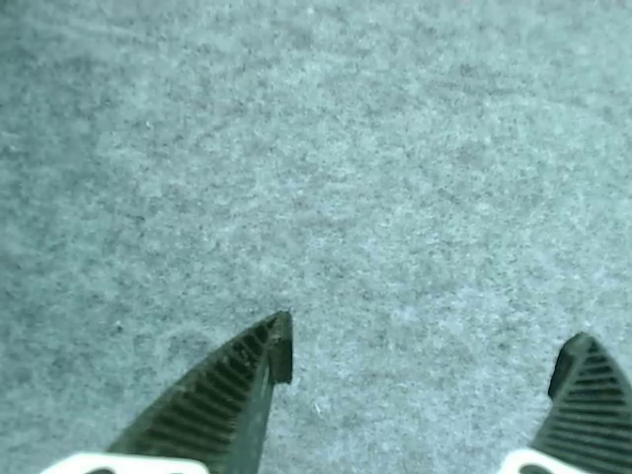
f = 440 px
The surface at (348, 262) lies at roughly 0.153 m from the camera.
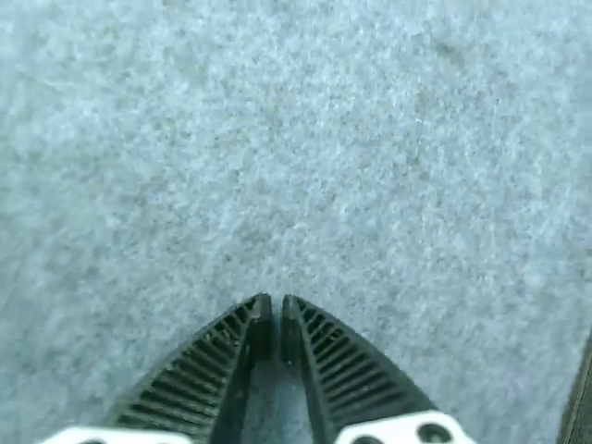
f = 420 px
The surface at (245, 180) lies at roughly 0.146 m from the camera.
